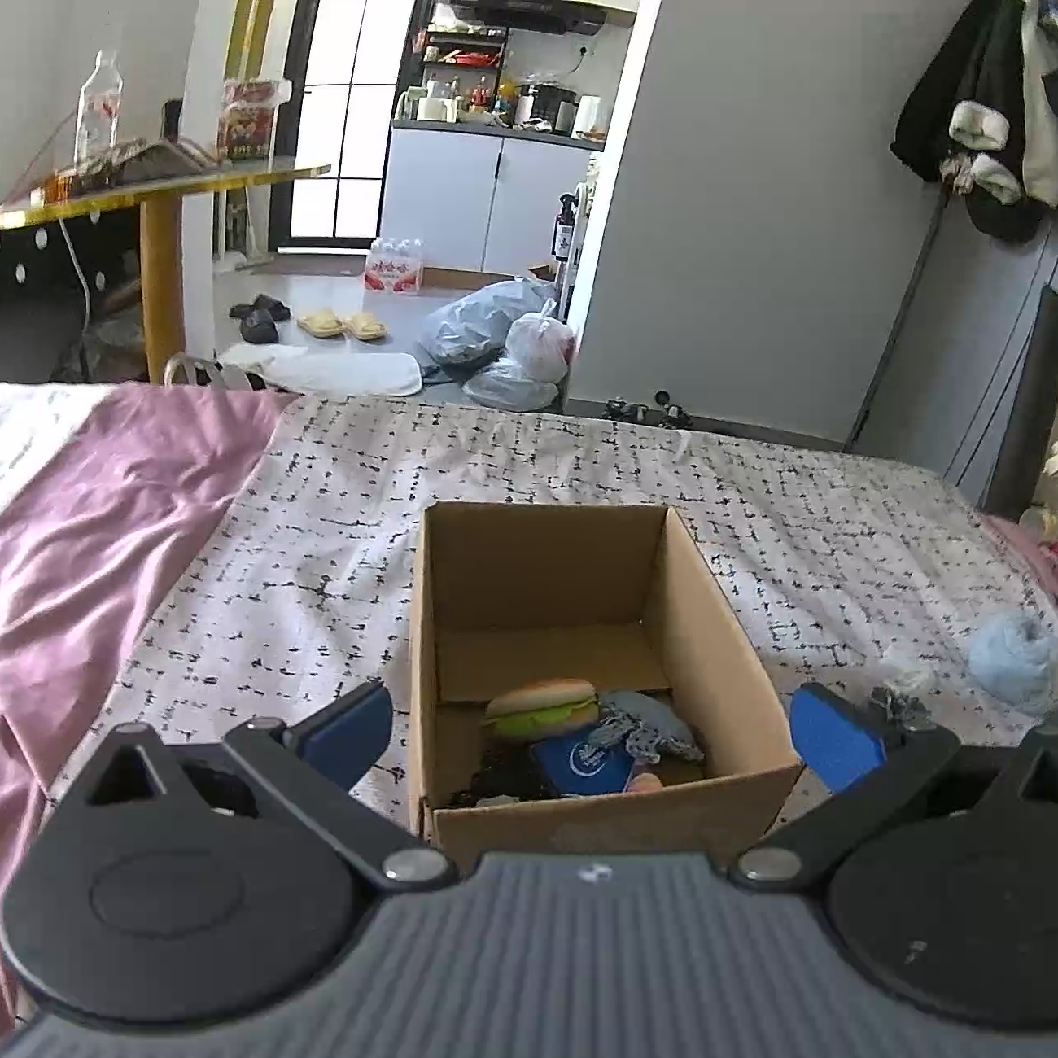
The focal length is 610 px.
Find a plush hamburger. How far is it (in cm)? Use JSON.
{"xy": [553, 706], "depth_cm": 32.1}
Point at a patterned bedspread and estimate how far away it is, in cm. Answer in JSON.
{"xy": [843, 560], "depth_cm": 58.2}
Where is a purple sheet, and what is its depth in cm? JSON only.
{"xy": [115, 512], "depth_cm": 42.1}
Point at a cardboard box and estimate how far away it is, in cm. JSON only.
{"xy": [608, 596], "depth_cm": 41.7}
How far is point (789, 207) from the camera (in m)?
1.384
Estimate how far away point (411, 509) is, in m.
0.522
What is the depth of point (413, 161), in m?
2.175
